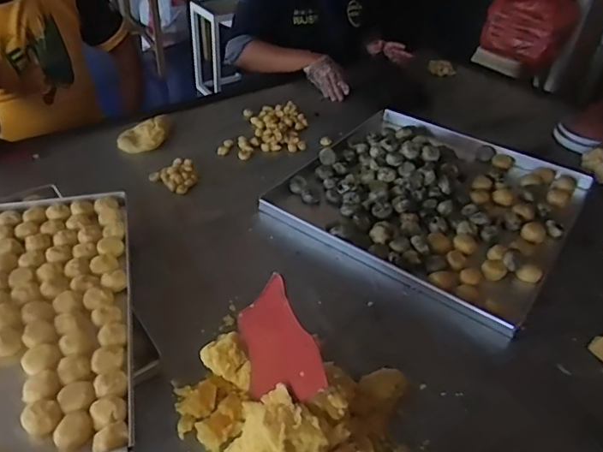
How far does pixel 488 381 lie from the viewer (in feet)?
2.288

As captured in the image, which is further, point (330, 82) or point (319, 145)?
point (330, 82)

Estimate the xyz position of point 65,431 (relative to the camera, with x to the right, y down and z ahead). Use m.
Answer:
(-0.266, 0.231, 0.553)

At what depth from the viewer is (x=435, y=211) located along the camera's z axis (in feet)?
3.171

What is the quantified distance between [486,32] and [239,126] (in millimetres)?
1746

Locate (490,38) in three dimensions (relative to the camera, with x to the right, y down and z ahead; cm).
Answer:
(90.5, -90.3, 245.5)

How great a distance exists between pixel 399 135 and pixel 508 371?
2.076ft

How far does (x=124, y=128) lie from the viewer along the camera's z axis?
1.165 m

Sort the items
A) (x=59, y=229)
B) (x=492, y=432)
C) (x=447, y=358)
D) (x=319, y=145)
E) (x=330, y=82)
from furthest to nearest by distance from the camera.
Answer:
(x=330, y=82) > (x=319, y=145) > (x=59, y=229) > (x=447, y=358) > (x=492, y=432)

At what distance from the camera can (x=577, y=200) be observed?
1.062 m

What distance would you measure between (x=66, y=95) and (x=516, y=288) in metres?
1.145

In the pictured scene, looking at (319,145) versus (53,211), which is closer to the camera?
(53,211)

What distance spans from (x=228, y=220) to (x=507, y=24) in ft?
6.339

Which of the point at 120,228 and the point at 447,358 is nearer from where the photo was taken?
the point at 447,358

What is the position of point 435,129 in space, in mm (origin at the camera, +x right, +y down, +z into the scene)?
(317, -229, 1207)

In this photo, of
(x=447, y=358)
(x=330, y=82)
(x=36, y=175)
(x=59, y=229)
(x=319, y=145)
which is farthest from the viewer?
(x=330, y=82)

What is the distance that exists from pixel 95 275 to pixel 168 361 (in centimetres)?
17.6

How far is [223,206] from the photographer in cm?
97.9

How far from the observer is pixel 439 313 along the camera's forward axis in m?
0.793

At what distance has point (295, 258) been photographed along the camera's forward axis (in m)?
0.868

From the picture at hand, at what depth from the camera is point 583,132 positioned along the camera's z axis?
1143 millimetres

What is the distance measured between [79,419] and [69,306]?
177 mm

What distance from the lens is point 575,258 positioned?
2.970ft
